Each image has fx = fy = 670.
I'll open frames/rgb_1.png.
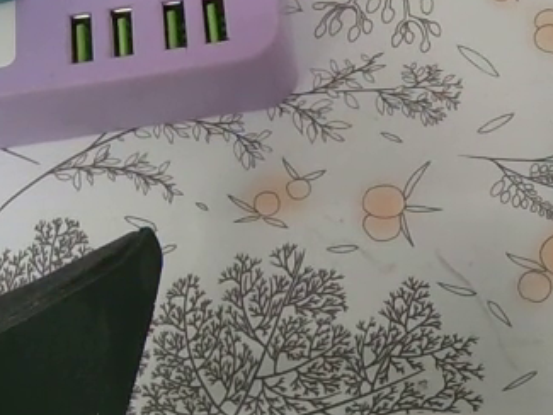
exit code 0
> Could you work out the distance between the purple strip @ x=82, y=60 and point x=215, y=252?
0.057 m
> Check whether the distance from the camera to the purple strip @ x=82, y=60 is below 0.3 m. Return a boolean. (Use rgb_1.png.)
true
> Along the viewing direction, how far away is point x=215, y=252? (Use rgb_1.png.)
0.177 m
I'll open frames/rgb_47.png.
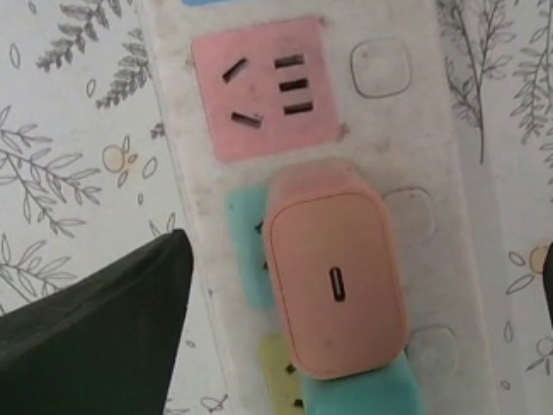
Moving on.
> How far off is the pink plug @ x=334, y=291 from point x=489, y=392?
0.081 m
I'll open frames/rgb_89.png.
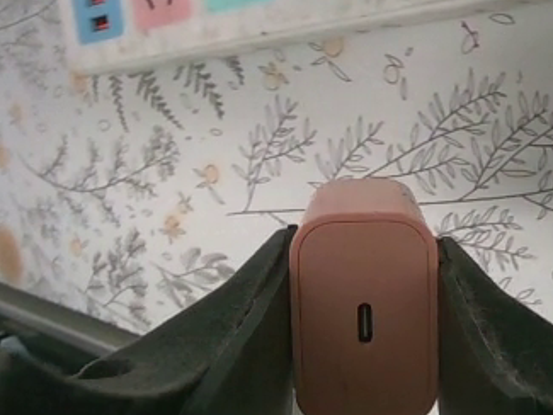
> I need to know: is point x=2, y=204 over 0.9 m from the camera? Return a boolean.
false
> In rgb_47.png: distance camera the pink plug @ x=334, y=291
0.146 m
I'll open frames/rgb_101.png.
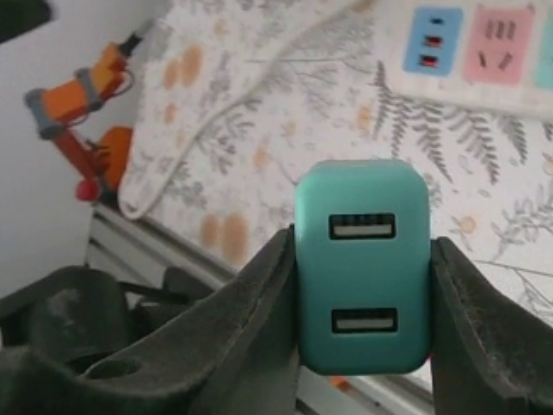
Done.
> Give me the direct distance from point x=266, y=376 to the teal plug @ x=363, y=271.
0.045 m
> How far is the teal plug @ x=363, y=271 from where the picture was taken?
0.125 m
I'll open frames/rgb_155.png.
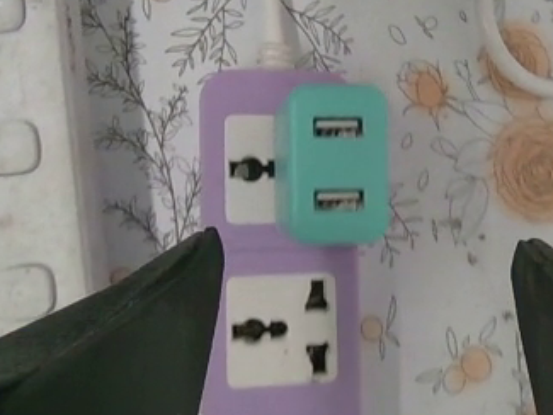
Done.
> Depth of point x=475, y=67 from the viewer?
0.245 m
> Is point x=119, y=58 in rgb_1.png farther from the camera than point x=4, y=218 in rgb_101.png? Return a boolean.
false
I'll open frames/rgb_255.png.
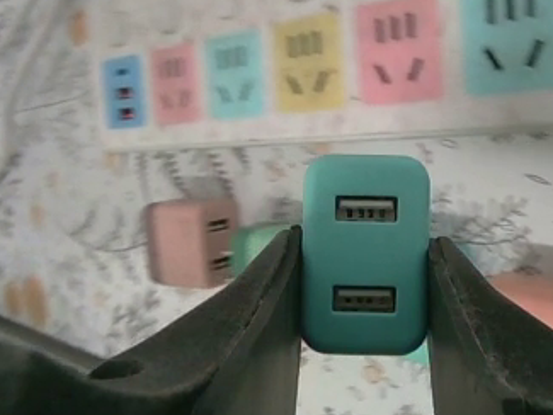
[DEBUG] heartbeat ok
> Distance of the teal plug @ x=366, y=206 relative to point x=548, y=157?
0.105 m
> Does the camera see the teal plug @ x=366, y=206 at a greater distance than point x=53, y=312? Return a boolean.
false
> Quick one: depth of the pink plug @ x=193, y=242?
0.319 m
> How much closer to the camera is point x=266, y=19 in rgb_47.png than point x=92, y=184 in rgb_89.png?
0.191 m
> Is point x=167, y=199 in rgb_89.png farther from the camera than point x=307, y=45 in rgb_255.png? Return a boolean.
true
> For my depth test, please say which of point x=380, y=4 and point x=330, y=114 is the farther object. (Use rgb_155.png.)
point x=380, y=4
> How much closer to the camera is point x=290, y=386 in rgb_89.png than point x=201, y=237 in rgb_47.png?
0.056 m
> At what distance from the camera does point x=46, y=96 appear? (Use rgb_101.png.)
0.735 m
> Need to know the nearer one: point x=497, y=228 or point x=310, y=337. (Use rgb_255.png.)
point x=310, y=337
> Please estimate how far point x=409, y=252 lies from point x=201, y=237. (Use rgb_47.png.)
0.058 m
